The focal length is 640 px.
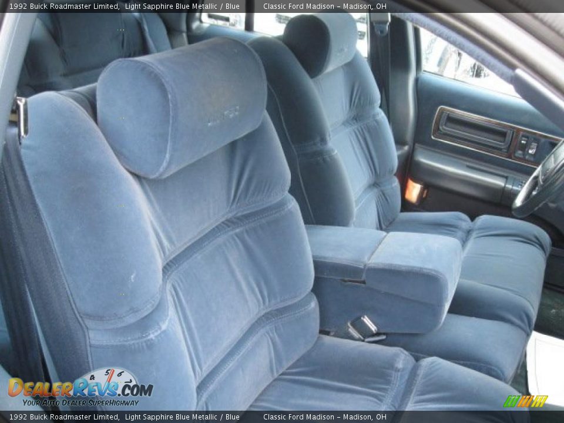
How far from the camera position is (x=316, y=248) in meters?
1.74

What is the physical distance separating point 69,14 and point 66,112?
2212 millimetres

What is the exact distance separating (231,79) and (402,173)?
1.79 metres

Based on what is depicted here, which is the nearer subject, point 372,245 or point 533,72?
point 533,72

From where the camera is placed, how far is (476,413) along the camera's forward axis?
136 cm

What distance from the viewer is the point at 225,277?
53.9 inches

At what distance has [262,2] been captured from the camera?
3771mm

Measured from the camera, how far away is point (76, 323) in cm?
107

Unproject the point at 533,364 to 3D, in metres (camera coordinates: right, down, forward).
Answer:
(0.71, 0.43, 1.82)

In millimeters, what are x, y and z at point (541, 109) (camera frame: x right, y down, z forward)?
(294, -116, 730)

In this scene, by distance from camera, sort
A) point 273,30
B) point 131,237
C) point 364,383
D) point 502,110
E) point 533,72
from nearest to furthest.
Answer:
point 533,72, point 131,237, point 364,383, point 502,110, point 273,30

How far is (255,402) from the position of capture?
145 centimetres

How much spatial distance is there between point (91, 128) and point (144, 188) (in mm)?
168

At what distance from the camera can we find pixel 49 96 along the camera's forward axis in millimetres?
1045

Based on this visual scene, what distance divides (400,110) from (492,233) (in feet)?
2.49

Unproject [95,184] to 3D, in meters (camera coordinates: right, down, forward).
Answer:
(-0.30, -0.04, 1.02)

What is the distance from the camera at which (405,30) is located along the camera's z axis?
279 cm

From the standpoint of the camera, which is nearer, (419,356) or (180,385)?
(180,385)

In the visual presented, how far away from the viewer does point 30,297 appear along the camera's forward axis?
1.13 metres

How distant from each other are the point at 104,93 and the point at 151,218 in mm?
241

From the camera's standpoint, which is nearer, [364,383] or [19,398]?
[19,398]

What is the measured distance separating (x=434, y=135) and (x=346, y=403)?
5.62 feet

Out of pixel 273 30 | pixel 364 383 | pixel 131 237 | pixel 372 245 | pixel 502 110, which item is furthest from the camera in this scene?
pixel 273 30
